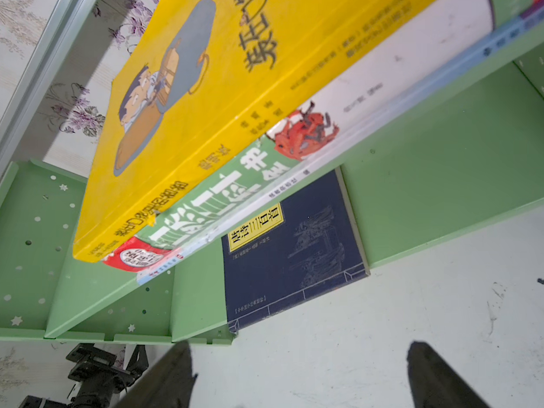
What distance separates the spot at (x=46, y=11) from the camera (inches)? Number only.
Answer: 16.8
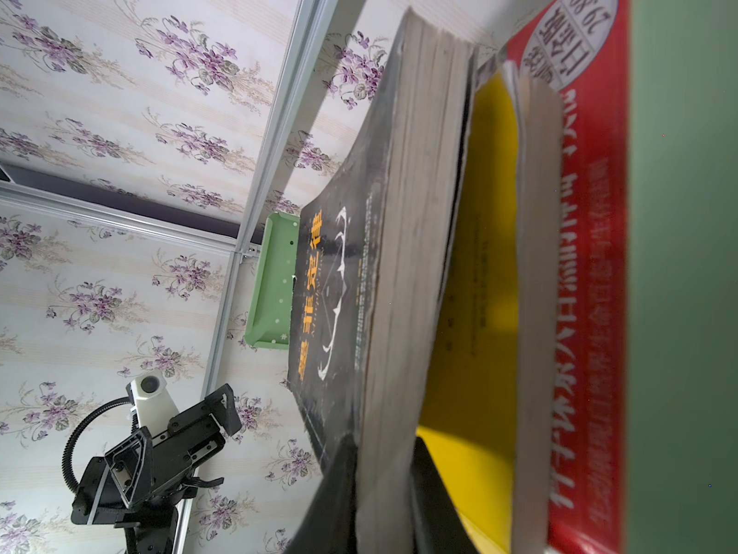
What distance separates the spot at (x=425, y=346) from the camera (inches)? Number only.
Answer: 3.1
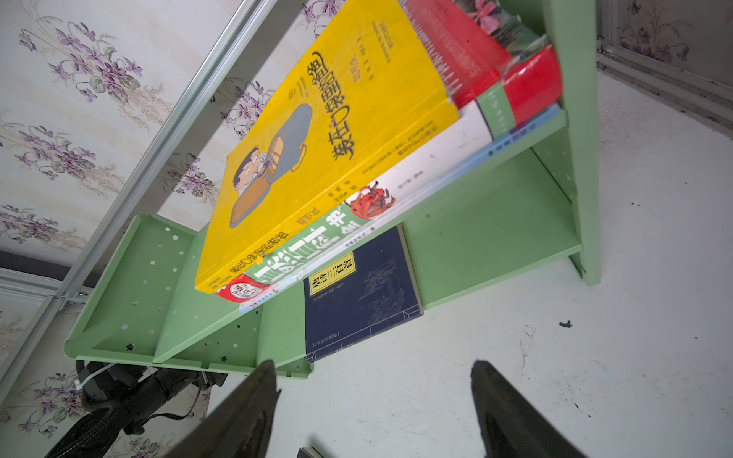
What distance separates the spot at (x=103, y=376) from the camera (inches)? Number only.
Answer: 16.8
